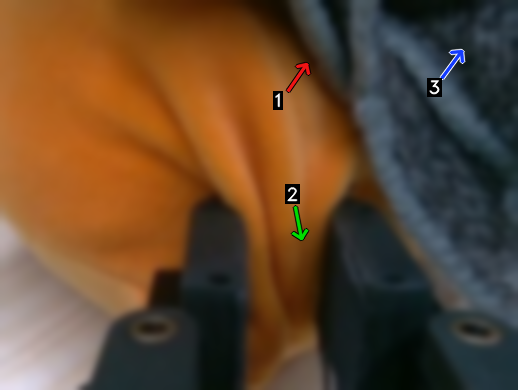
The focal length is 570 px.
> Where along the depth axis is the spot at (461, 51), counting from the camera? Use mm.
96 mm
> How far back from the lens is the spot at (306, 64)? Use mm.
90 mm
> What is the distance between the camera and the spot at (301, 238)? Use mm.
96 mm
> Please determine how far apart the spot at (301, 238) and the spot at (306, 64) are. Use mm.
28 mm
